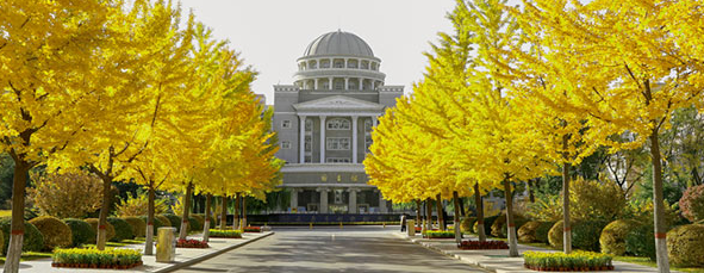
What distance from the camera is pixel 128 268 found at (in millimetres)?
18323

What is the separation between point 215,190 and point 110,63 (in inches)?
655

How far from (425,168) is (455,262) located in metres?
7.10

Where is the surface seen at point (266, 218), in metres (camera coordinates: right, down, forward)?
(-9.35, 8.95, 72.97)

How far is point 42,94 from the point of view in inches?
532

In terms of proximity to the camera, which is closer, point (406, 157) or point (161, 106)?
point (161, 106)

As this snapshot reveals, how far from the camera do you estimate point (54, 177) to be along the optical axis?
33.9 m

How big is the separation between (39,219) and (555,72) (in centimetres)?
1942

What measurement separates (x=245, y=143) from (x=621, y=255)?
15.3 m

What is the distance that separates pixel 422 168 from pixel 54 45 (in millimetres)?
19903

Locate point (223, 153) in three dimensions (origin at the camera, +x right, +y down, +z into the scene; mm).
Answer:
(-5064, 657, 26305)

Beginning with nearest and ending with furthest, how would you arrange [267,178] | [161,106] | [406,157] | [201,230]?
[161,106]
[406,157]
[267,178]
[201,230]

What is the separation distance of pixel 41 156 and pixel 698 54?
1210cm

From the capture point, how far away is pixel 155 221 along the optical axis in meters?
39.3

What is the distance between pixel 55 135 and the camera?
12.8 meters

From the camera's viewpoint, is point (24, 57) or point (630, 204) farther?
point (630, 204)

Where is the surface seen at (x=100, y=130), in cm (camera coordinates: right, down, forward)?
(-507, -12, 1343)

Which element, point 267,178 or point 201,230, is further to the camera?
point 201,230

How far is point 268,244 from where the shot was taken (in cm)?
3456

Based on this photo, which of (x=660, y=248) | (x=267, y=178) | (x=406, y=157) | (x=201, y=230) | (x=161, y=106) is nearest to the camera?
(x=660, y=248)

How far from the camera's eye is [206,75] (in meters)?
27.3

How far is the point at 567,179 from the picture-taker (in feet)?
60.4

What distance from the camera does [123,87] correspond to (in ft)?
46.2
